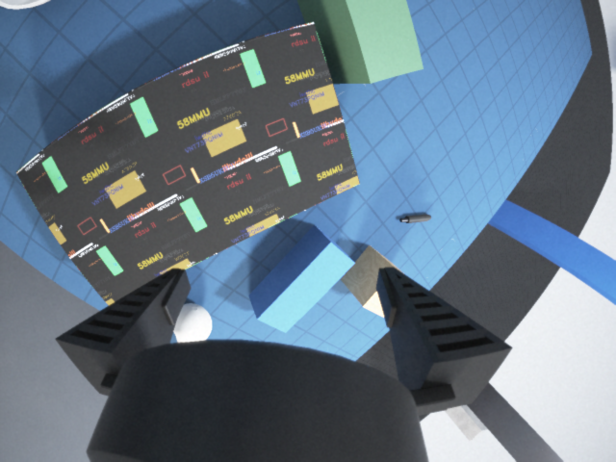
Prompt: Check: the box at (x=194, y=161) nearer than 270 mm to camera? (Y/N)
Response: Y

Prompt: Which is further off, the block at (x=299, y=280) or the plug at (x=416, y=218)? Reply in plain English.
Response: That's the plug.

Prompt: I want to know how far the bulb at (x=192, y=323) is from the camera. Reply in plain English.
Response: The depth is 256 mm.

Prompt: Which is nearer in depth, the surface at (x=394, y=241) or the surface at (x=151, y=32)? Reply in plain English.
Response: The surface at (x=151, y=32) is nearer.

